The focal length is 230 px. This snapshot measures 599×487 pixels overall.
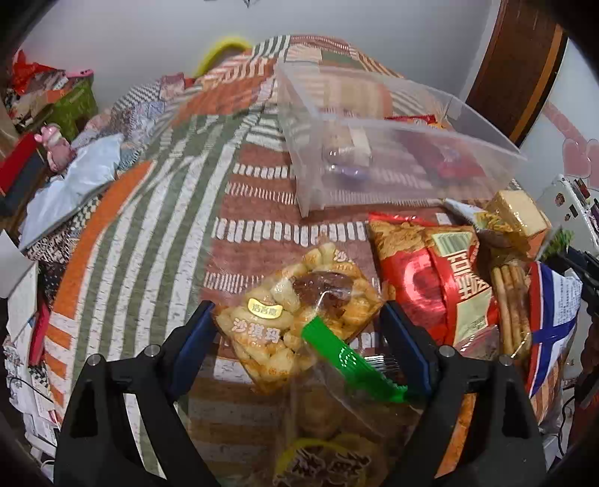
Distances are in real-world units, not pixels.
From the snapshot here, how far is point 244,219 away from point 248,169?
61mm

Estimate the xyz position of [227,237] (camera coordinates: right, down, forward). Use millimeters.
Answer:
(-49, -3, 150)

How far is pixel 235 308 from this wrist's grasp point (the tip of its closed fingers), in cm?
4.2

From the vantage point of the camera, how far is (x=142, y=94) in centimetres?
59.8

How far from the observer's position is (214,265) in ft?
0.451

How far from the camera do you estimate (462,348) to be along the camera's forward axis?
0.101 meters

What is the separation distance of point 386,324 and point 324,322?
0.030 meters

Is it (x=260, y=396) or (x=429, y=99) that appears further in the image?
(x=429, y=99)

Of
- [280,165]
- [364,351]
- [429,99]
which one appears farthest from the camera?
[429,99]

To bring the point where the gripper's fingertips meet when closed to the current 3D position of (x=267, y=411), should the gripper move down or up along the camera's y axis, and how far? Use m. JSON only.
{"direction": "down", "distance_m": 0.053}

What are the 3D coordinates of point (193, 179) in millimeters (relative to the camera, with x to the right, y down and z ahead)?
(-93, -55, 181)

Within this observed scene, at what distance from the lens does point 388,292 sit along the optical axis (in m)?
0.125

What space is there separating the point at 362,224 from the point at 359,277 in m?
0.062

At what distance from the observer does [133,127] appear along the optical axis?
59.8 centimetres

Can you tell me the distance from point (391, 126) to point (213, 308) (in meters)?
0.139

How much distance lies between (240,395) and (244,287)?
63mm

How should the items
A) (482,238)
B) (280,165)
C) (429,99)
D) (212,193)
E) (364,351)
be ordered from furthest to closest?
(429,99), (280,165), (212,193), (482,238), (364,351)

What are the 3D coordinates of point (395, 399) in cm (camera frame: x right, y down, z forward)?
(3.8, 6.3, 7.1)

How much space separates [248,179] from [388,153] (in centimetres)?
11.5

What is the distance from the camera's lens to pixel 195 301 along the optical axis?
12.2 cm

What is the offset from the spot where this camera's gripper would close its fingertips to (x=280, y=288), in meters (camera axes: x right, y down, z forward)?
(-0.009, -0.013, -0.025)

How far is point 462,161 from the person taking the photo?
0.145m

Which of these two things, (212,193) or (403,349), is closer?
(403,349)

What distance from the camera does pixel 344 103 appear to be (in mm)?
269

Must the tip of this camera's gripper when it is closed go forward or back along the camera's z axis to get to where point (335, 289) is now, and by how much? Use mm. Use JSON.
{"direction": "back", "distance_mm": 27}

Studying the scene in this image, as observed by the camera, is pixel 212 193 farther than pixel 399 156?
Yes

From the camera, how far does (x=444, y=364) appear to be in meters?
0.061
